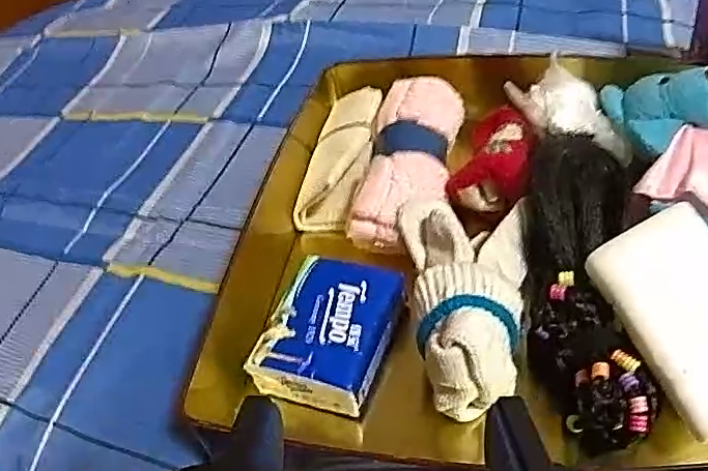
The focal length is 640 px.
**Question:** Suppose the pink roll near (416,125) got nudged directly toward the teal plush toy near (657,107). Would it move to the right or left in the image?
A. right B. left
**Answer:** A

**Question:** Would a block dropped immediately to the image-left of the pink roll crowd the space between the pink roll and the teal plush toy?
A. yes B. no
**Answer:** B

